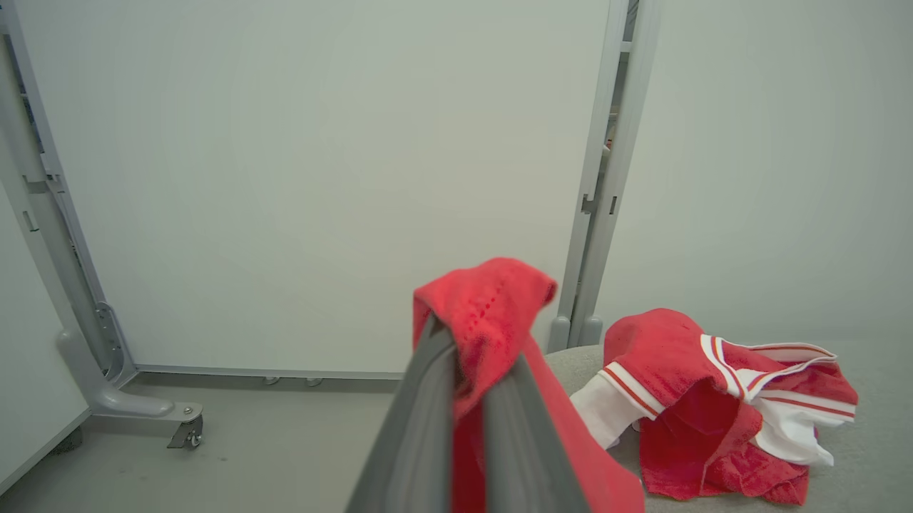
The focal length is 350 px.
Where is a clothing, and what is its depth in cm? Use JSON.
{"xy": [733, 400], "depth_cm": 25.3}
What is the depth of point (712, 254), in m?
0.71
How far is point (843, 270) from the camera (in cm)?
73.1
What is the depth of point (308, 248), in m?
0.69
